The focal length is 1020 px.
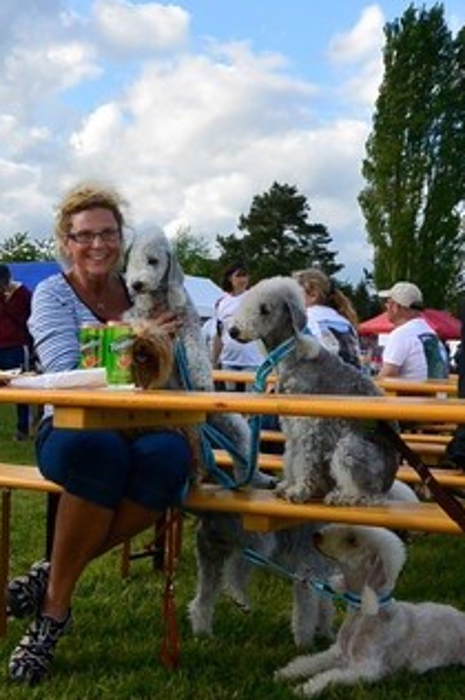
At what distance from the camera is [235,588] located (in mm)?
3963

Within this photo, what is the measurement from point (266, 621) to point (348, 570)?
855mm

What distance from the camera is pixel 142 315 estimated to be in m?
3.38

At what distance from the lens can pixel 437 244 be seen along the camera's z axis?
35.5 meters

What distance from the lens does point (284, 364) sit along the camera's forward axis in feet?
10.5

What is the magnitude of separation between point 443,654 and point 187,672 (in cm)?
84

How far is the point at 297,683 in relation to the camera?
3.26 meters

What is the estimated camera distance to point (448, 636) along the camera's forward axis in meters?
3.39

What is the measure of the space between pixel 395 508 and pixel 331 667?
0.66 meters

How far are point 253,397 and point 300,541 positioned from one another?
4.74 feet

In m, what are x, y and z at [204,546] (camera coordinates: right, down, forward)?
(-0.11, 0.73, 3.82)

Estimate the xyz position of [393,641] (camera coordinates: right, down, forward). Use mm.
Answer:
(497, 908, 3282)

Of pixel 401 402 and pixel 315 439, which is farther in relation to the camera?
pixel 315 439

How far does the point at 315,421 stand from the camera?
324 cm

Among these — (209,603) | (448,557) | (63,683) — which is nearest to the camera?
(63,683)

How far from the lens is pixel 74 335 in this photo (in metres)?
3.39

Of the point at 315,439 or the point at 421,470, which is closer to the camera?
the point at 421,470

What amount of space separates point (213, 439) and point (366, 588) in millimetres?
849

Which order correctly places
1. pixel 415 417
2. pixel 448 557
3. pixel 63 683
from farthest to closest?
1. pixel 448 557
2. pixel 63 683
3. pixel 415 417

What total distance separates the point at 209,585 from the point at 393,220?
1293 inches

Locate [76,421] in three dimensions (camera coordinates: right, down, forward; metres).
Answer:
(-0.38, 0.17, 2.43)

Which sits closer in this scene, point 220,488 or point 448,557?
point 220,488

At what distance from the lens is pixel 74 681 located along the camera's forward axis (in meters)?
3.16
